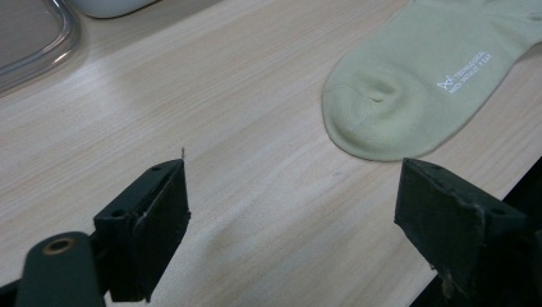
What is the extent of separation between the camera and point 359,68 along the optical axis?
172 millimetres

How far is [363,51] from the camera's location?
180 millimetres

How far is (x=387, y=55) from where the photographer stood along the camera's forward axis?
0.18m

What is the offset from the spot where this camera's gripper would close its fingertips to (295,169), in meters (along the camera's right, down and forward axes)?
(0.003, 0.000, 0.025)

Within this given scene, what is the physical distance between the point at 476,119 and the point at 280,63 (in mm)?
117

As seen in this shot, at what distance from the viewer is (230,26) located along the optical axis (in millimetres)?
193

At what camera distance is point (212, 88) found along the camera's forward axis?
16.5 centimetres

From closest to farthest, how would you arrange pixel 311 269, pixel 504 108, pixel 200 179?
pixel 311 269, pixel 200 179, pixel 504 108

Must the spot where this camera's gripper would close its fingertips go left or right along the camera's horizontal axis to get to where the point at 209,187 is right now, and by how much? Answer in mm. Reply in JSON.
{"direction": "left", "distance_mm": 40}

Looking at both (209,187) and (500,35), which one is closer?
(209,187)

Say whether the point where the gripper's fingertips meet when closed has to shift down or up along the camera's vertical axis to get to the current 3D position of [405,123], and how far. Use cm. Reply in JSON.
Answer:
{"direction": "up", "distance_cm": 2.4}

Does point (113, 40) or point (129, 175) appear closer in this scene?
point (129, 175)

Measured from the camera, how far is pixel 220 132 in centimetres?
15.0

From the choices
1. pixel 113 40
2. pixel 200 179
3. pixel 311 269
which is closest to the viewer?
pixel 311 269

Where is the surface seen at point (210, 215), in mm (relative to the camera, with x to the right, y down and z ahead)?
(-28, 28, 127)

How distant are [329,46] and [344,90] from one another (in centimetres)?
3.8

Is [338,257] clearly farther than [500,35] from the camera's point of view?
No

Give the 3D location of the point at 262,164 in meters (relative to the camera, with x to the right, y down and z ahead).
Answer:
(-0.004, 0.005, 0.140)

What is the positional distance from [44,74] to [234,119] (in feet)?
0.41

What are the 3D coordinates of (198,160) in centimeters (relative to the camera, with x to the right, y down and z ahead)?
(-3.7, 0.3, 14.2)

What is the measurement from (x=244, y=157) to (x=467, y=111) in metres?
0.13

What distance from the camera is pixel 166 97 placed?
0.16 meters

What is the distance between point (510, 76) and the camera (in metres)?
0.17

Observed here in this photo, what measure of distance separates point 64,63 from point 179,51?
0.07 m

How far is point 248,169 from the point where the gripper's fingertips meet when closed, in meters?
0.03

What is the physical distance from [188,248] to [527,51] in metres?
0.24

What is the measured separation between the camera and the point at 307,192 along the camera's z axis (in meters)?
0.13
